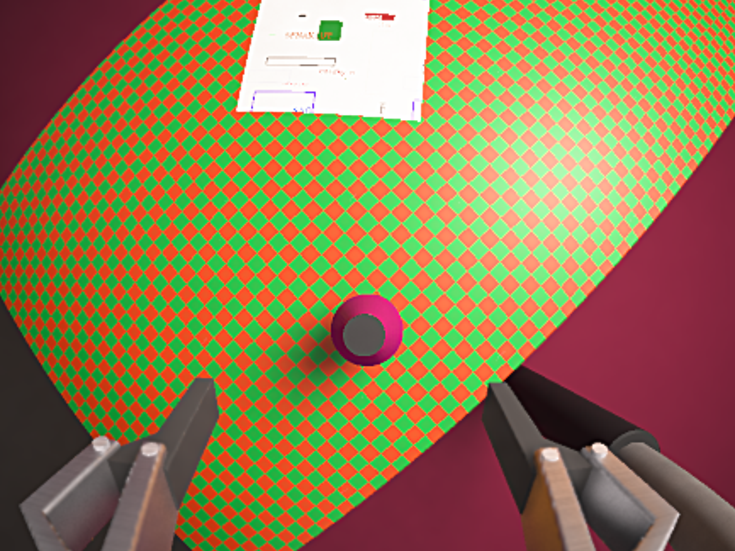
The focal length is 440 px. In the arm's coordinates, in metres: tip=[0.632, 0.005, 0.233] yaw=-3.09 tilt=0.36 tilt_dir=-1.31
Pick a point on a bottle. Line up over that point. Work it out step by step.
Bottle: at (367, 329)
Where the gripper would land: (370, 344)
Offset right in the image ≈ -0.002 m
Offset up in the image ≈ 0.010 m
Image right, in the arm's axes = (cos(yaw), sin(yaw)) = (cos(-3.09), sin(-3.09)) = (-0.999, -0.052)
Image up, in the arm's axes = (-sin(yaw), cos(yaw)) = (0.052, -0.999)
Move = offset right * image right + offset up * image up = -0.002 * (-0.999, -0.052) + 0.010 * (0.052, -0.999) = (0.003, -0.010) m
New position = tip + move = (0.632, 0.005) + (0.003, -0.010) = (0.635, -0.005) m
Length of the move = sqrt(0.003^2 + (-0.010)^2) = 0.010 m
Lined up before the move (within 0.02 m)? 0.010 < 0.02, so yes
